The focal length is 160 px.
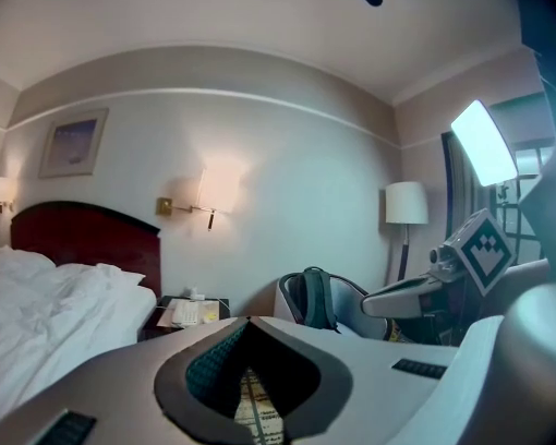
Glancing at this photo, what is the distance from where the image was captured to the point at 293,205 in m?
1.362

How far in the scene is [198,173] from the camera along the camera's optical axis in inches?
43.26

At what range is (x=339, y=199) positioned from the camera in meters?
1.528

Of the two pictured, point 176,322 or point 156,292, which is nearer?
point 176,322

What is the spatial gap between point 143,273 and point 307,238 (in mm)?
1349

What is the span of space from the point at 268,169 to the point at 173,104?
0.958 metres

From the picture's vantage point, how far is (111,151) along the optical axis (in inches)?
33.06

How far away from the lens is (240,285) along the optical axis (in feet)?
3.998

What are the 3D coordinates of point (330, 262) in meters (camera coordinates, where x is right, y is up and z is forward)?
(0.498, -0.364, 1.511)

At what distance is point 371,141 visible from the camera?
1.701m

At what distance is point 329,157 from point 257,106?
2.554 feet

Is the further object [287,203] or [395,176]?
[395,176]

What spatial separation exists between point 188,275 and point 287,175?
111.4 centimetres

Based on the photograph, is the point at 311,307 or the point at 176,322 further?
the point at 311,307

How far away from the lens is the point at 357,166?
1.611m

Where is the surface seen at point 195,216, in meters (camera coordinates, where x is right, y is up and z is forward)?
(-0.591, 0.049, 1.095)

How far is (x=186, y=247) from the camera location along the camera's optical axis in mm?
1075

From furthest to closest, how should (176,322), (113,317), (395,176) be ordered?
(395,176)
(176,322)
(113,317)

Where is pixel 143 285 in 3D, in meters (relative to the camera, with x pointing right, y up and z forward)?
(-0.992, -0.470, 0.928)

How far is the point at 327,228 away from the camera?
4.869ft

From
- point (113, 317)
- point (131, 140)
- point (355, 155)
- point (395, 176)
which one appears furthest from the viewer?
point (395, 176)

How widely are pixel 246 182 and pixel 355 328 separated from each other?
4.634 feet

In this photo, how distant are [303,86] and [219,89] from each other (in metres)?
0.820
